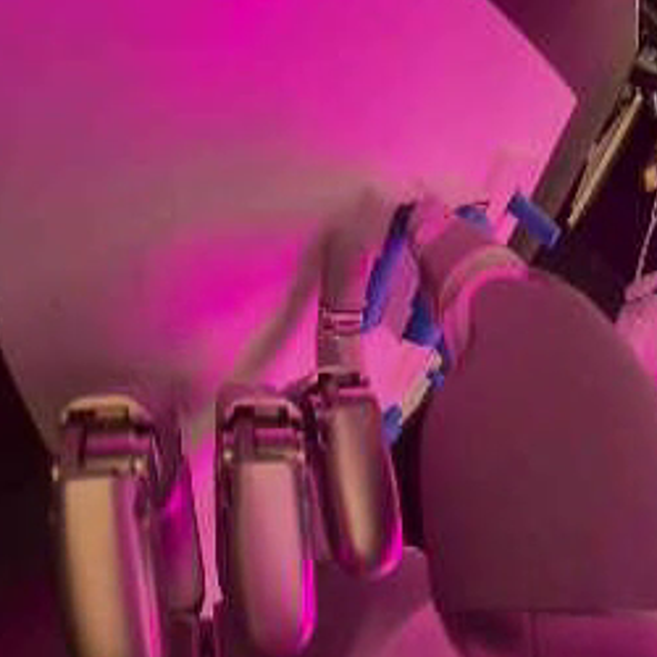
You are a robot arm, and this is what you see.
In terms of depth, which comes first from the camera: pixel 303,103 or pixel 271,345? Tell me briefly.
Looks like pixel 303,103.
Tell me the distance between the camera and pixel 532,22. (Unit: cm) Tell me briefly.
Maybe 12.9 centimeters.
Based on this photo, what's the distance between pixel 314,85 and pixel 413,32 in cm? Tell me briefly.
They're about 3.8 centimeters apart.
Could you estimate how far pixel 314,85 is from the camera in cm? Tell me briefly.
It's about 8.3 centimeters away.
How far away does pixel 403,61 sit from the point where this was shot in cm? Tell me briefly.
About 9.7 centimeters.
How far away from the viewer does pixel 413,32 sit in cm? Tell me briefly.
Depth: 9.2 centimeters.
How long would a straight line from pixel 271,345 to pixel 532,22 be in cm? Tell me briefly.
Just about 17.1 centimeters.
